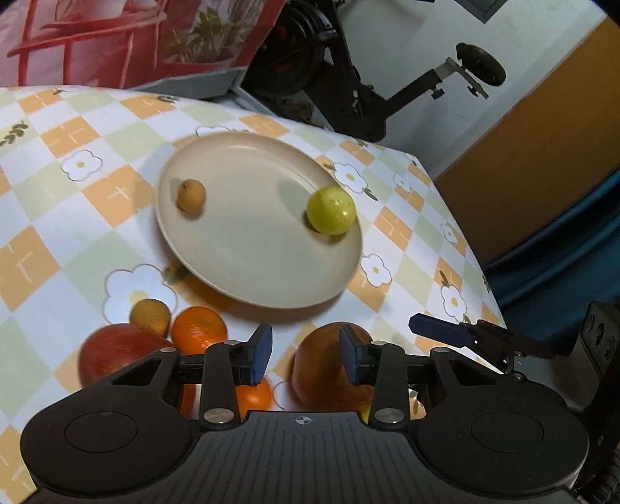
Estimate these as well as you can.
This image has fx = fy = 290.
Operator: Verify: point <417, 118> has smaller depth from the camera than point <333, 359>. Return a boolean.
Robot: False
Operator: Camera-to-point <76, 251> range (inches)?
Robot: 6.7 inches.
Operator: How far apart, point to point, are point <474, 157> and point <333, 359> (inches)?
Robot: 30.4 inches.
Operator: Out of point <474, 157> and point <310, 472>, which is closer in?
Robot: Point <310, 472>.
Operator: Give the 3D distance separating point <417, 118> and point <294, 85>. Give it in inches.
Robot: 23.3 inches.
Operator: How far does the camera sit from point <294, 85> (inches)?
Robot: 43.4 inches.
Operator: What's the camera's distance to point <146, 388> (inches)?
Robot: 2.6 inches.
